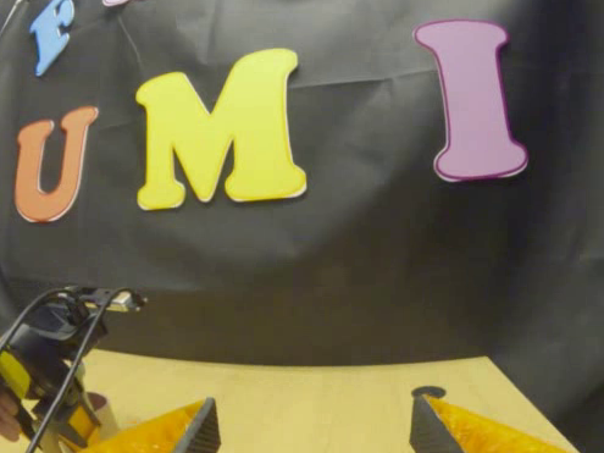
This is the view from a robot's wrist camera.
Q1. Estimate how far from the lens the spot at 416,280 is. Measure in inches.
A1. ~24.4 in

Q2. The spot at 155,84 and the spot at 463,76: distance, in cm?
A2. ~61.3 cm

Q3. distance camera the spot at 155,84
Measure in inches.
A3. ~29.7 in

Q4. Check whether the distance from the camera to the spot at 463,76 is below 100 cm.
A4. yes

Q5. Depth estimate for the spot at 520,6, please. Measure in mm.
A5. ~504 mm

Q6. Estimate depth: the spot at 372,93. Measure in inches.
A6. ~23.9 in

